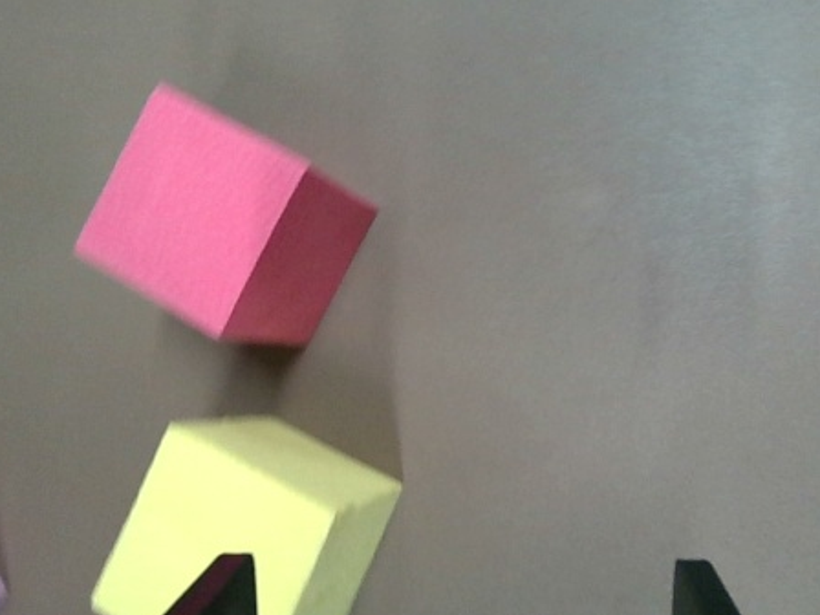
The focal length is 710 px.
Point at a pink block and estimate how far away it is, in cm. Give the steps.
Position in the image: (215, 220)
Endpoints: (178, 315), (270, 142)
Apparent size = sqrt((270 - 178)**2 + (315 - 142)**2) = 196 px
Physical size ~ 6.2 cm
Depth = focal length * physical size / apparent size = 710 * 6.2 / 196 = 22.5 cm
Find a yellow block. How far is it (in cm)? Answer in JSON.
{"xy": [255, 485], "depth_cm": 21.1}
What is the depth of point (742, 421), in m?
0.248
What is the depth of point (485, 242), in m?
0.267
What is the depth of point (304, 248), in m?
0.239
